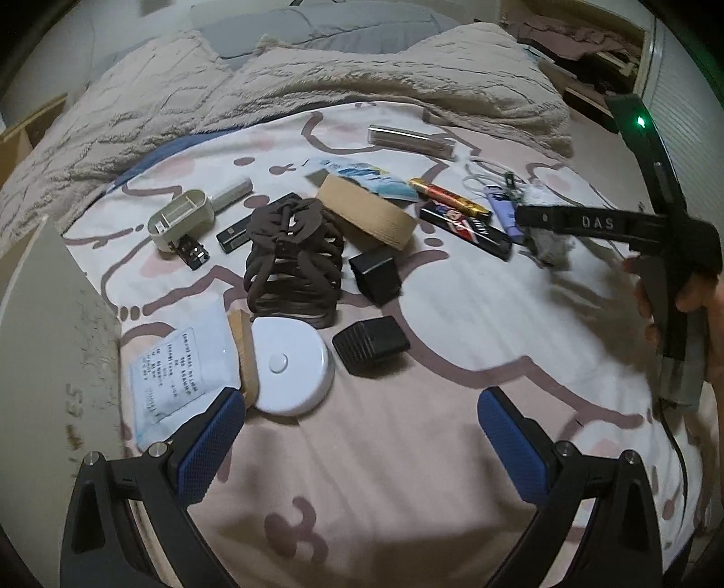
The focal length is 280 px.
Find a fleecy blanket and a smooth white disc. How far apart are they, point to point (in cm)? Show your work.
Fleecy blanket: at (407, 83), depth ~ 29.9 cm
Smooth white disc: at (289, 367), depth ~ 13.7 cm
Difference in the image plane ~ 37.2 cm
Depth difference = 29.9 - 13.7 = 16.2 cm
Distance = sqrt(difference in the image plane**2 + depth difference**2) = sqrt(37.2**2 + 16.2**2) = 40.6 cm
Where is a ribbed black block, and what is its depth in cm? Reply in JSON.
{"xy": [371, 344], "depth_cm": 13.5}
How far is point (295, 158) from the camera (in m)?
0.266
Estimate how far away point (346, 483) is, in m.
0.113
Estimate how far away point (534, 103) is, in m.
0.289
